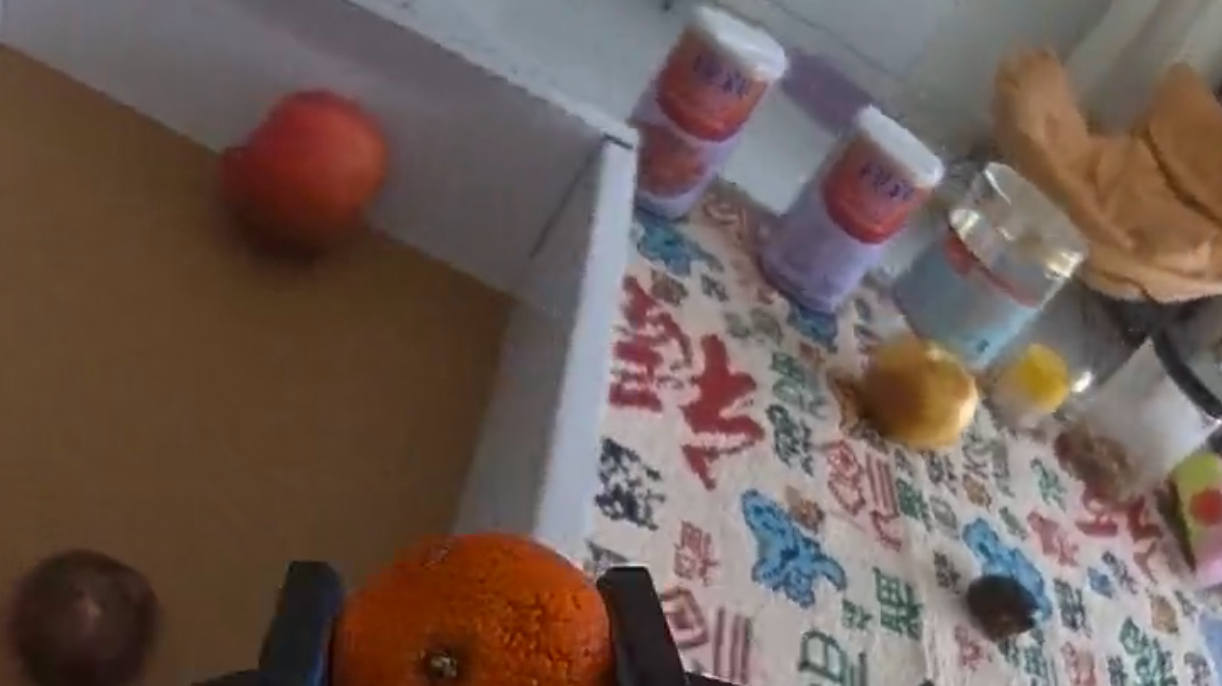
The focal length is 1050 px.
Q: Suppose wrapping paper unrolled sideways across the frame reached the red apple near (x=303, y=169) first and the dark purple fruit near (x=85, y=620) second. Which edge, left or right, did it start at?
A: right
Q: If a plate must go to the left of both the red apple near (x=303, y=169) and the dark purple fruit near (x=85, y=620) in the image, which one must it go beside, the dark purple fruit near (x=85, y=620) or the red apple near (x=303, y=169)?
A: the dark purple fruit
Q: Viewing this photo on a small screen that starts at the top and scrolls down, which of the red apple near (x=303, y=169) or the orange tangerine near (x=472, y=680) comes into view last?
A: the orange tangerine
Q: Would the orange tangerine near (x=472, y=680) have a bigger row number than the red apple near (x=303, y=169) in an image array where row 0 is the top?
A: yes
